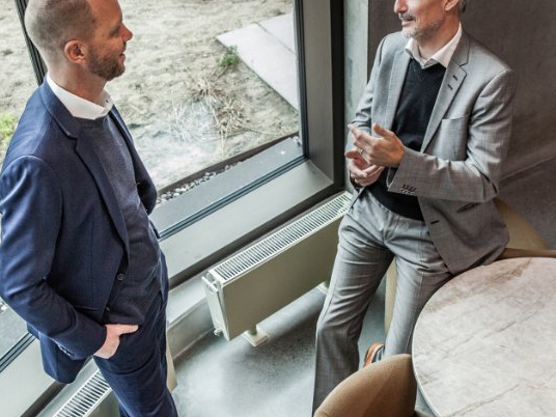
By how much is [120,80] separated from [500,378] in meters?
1.76

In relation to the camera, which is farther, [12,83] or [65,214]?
[12,83]

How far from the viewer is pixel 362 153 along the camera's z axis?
2223mm

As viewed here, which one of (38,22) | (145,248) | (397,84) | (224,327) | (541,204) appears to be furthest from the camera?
(541,204)

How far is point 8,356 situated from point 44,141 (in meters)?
1.40

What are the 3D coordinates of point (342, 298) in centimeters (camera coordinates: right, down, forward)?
(22, 31, 264)

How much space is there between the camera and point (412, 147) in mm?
2500

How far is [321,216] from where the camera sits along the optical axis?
317 centimetres

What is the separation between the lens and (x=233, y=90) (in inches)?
133

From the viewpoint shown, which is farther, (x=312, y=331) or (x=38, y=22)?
(x=312, y=331)

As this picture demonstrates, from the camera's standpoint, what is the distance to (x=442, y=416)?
81.3 inches

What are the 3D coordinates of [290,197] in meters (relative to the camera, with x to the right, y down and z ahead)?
(0.06, -0.05, 3.59)

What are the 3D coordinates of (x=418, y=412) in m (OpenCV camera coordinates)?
(0.43, 0.62, 2.32)

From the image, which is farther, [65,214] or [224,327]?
[224,327]

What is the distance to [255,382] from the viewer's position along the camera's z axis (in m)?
3.07

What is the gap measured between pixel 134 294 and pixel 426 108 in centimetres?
109

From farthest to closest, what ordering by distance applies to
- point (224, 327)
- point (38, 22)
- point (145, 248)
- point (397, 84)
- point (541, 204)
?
1. point (541, 204)
2. point (224, 327)
3. point (397, 84)
4. point (145, 248)
5. point (38, 22)

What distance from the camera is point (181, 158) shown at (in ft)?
10.8

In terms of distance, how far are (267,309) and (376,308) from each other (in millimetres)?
539

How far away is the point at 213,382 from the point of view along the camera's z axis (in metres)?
3.08

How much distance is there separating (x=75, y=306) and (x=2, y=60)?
91 cm

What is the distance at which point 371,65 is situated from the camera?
3.15 m

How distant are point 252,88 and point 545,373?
1.84 m
